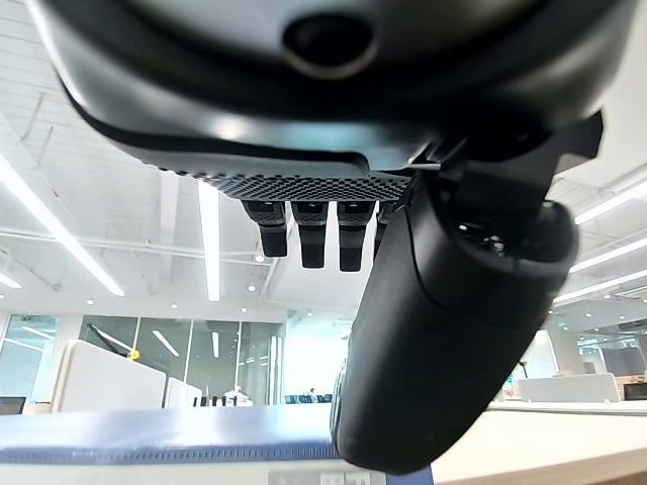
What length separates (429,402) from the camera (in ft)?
0.207

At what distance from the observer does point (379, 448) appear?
0.247 ft

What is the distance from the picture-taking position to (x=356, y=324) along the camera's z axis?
0.079 meters

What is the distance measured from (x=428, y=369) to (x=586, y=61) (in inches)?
2.09

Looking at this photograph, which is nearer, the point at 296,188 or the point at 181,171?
the point at 181,171

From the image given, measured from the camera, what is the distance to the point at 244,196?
96 mm

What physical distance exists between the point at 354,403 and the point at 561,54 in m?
0.075

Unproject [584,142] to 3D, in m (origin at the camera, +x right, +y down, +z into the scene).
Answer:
(0.039, -0.017, 0.049)

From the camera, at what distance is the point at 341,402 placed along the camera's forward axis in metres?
0.082

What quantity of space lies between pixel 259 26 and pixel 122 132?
0.029 meters

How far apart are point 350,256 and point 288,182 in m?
0.114

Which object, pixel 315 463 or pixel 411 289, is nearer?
pixel 411 289

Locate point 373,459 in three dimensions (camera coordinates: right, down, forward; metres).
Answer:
(0.009, 0.053, 0.079)

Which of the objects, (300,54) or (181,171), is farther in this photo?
(181,171)

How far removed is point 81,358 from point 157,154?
1.011 metres

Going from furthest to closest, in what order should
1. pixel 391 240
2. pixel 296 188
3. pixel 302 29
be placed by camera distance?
pixel 296 188 > pixel 391 240 > pixel 302 29

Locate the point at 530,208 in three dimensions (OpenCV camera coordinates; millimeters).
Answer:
(32, -7, 51)

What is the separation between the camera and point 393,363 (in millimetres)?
61

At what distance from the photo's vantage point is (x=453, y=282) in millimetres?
49

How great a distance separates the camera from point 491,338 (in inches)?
2.06

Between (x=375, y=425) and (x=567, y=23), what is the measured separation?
0.079m

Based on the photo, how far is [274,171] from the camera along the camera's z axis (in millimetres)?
61

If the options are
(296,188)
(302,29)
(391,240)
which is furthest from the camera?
(296,188)
